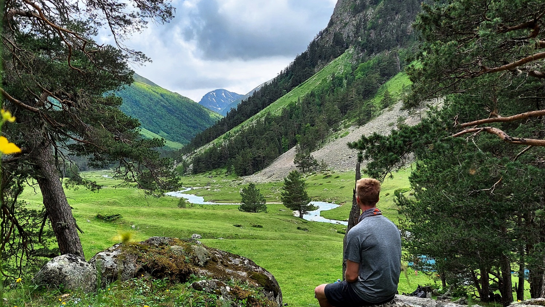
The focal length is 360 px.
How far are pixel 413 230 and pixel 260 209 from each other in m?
44.6

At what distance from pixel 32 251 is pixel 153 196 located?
158 inches

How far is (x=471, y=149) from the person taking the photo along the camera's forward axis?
8833mm

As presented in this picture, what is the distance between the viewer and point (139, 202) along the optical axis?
184 feet

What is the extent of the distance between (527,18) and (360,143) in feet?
11.9

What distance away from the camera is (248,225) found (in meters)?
42.2

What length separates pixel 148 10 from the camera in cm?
854

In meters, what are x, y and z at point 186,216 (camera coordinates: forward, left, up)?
(43.11, 10.55, -7.70)

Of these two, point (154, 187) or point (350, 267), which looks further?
point (154, 187)

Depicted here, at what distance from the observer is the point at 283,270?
24.2 metres

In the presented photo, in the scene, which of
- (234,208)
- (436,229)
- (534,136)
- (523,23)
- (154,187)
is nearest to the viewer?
(523,23)

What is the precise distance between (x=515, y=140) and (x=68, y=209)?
423 inches

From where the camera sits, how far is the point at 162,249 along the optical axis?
25.7 feet

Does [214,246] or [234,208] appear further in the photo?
[234,208]

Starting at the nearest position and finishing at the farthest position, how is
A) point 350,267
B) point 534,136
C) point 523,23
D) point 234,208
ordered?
point 350,267, point 523,23, point 534,136, point 234,208

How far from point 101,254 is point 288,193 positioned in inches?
2121

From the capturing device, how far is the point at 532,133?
464 inches

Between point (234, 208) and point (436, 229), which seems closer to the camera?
point (436, 229)

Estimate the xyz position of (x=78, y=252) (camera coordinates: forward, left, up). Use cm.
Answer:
(917, 518, -264)

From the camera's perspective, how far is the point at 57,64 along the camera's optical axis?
8201mm

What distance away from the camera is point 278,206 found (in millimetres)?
69942

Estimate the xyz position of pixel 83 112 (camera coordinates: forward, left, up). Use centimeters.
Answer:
(825, 444, 95)

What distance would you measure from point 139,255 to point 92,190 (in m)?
3.96
